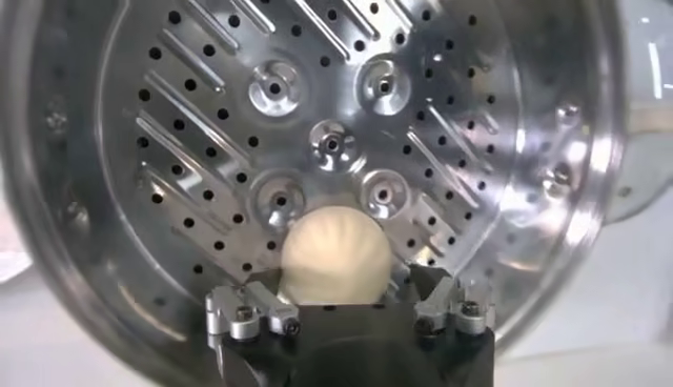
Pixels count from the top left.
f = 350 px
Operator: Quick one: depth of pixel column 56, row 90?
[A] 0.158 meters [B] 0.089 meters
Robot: [A] 0.158 meters
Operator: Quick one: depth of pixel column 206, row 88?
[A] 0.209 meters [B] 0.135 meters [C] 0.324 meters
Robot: [A] 0.209 meters
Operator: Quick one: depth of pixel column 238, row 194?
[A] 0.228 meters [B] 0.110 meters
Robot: [A] 0.228 meters
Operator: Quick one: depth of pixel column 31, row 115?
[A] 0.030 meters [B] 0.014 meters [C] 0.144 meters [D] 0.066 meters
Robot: [C] 0.144 meters
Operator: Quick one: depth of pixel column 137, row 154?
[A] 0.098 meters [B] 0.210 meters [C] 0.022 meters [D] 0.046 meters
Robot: [B] 0.210 meters
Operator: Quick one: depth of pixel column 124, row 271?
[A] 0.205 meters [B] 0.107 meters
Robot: [A] 0.205 meters
